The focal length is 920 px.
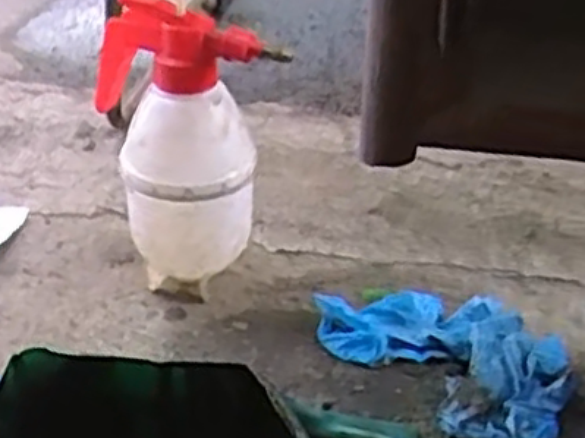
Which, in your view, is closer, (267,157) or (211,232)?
(211,232)

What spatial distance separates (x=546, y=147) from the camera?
2.119 feet

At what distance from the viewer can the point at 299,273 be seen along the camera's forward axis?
0.861 metres

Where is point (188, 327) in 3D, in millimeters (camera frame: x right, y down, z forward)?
(-90, 94, 786)

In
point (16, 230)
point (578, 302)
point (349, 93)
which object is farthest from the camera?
point (349, 93)

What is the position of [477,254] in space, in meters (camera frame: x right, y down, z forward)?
(0.169, 0.033, 0.870)

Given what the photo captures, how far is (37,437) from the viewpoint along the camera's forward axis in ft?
2.093

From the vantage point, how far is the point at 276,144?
1025 millimetres

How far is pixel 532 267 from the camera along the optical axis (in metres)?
0.853

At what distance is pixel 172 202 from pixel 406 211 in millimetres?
285

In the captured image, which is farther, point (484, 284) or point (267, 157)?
point (267, 157)

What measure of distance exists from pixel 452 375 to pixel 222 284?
231 mm

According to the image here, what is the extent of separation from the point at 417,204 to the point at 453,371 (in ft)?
0.766

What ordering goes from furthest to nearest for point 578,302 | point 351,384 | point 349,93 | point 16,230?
point 349,93, point 16,230, point 578,302, point 351,384

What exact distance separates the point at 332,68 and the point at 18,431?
2.629ft

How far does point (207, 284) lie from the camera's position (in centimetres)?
83.2

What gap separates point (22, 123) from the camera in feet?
3.464

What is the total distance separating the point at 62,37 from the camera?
1.329 m

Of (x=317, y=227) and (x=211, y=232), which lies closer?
(x=211, y=232)

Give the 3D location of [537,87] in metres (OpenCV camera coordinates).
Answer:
(0.152, -0.082, 0.596)

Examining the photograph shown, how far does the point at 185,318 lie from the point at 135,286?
63 millimetres

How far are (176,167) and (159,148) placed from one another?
2.2 cm

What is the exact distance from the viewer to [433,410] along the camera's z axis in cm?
68.8
